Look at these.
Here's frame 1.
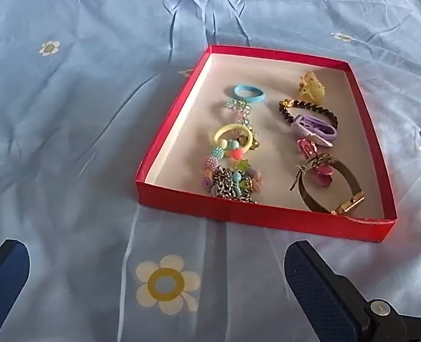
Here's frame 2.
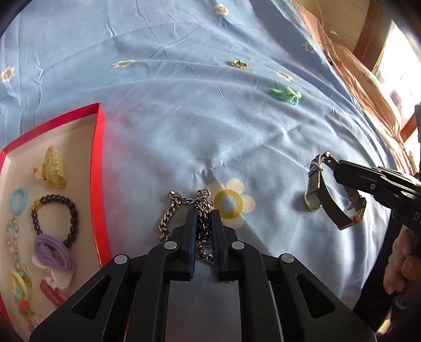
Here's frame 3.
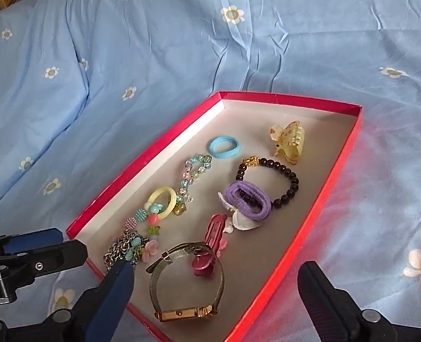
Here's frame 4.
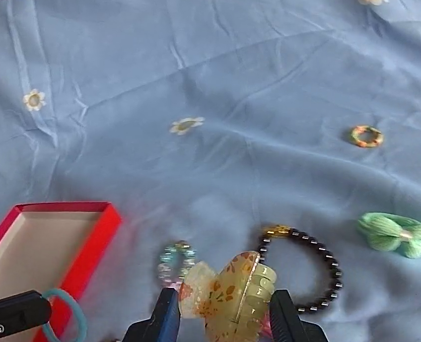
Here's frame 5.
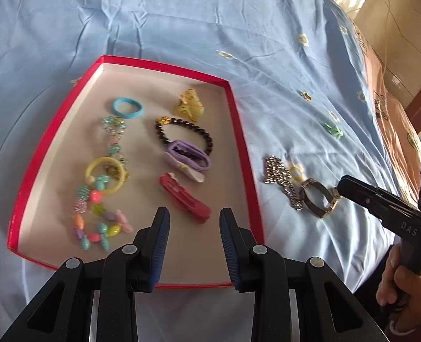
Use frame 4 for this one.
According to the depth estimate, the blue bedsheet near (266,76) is 16 inches from the camera.
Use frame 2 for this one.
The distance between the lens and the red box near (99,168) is 5 inches.
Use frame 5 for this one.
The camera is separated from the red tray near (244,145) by 9 inches.
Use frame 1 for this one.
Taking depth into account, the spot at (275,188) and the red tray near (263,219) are 2 inches apart.
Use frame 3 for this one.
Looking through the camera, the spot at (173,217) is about 10 inches away.
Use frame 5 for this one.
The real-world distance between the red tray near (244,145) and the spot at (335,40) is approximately 29 inches.
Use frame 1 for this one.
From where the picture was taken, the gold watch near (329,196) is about 10 inches away.
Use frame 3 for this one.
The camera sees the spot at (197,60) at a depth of 21 inches.
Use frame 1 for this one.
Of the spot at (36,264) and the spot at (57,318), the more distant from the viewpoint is the spot at (36,264).
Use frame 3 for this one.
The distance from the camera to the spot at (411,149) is 8 inches.
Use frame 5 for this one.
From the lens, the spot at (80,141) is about 7 inches away.
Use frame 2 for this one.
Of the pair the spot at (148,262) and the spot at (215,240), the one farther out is the spot at (215,240).
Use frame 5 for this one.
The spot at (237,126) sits 10 inches from the camera.
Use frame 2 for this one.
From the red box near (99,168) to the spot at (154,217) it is 3 inches.
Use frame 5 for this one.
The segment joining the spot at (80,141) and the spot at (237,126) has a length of 7 inches.
